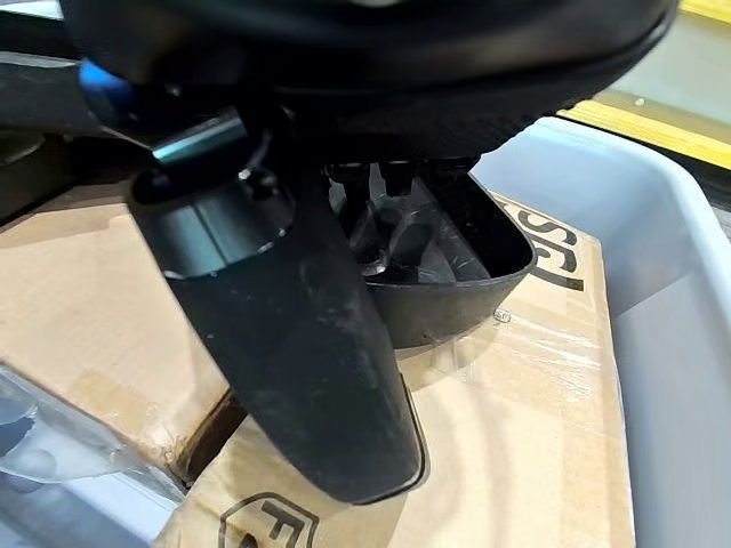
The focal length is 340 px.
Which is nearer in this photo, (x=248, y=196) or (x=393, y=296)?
(x=248, y=196)

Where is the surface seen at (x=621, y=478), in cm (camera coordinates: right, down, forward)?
(8.9, 6.8, 11.9)

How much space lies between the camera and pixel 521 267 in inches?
5.30

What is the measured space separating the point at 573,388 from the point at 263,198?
150 mm

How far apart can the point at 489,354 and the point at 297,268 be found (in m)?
0.118

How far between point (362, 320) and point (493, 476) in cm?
7.9

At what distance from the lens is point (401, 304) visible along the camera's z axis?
0.112m

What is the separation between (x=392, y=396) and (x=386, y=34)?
0.251ft

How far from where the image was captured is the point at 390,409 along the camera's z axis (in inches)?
3.55

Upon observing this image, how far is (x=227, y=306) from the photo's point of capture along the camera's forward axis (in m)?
0.066

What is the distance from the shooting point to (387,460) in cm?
9.6

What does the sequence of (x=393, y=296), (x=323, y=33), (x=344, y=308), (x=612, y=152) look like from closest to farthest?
(x=323, y=33), (x=344, y=308), (x=393, y=296), (x=612, y=152)

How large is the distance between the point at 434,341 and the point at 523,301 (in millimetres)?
64

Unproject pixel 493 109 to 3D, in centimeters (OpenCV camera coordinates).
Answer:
(2.1, -2.8, 5.5)

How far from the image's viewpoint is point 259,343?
7.2 cm

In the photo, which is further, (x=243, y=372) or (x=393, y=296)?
(x=393, y=296)

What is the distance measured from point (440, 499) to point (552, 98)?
11.1 centimetres

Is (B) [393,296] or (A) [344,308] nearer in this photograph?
(A) [344,308]

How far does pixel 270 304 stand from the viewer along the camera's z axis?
0.068 metres

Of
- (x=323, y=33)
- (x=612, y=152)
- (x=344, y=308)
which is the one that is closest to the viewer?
(x=323, y=33)

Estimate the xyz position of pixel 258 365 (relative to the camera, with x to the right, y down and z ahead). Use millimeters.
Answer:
(-23, 18, 75)

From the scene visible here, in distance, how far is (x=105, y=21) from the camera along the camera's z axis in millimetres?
43

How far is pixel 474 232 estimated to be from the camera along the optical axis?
0.534 ft
